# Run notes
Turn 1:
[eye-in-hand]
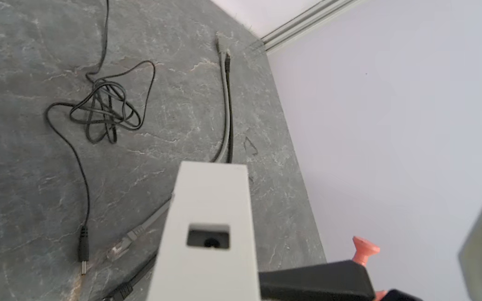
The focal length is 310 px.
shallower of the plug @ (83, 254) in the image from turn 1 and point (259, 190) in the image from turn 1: The plug @ (83, 254) in the image from turn 1
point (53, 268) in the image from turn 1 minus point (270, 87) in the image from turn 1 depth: -56.3cm
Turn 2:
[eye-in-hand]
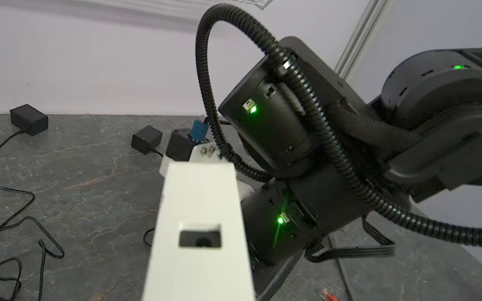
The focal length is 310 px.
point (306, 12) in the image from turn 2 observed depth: 78.3cm
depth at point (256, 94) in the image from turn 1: 68.1cm
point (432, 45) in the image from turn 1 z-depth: 74.6cm
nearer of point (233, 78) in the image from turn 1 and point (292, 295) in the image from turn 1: Point (292, 295) in the image from turn 1
